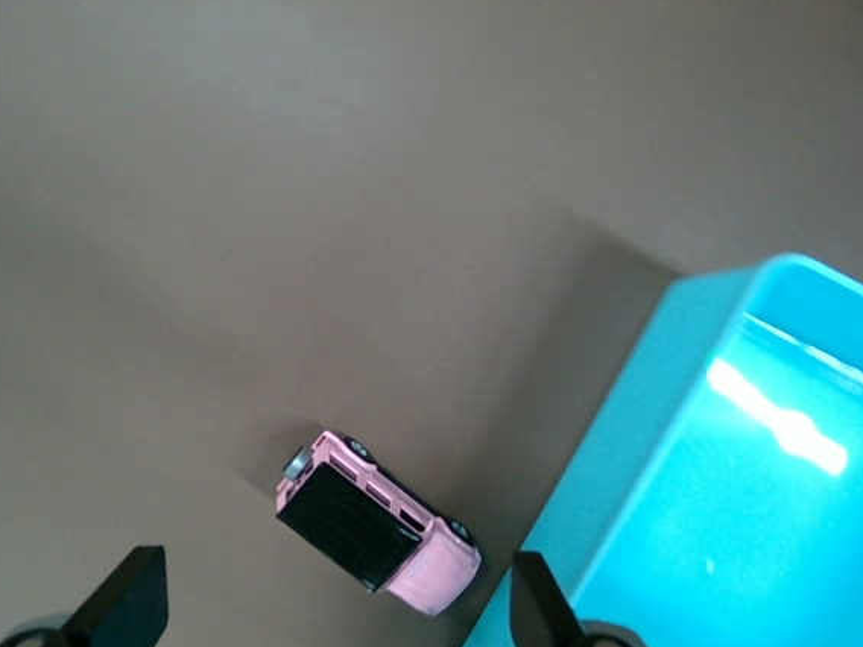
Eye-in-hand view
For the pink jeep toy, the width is 5.6 cm.
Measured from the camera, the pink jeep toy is 31.5 cm away.
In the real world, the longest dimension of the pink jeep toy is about 12.3 cm.
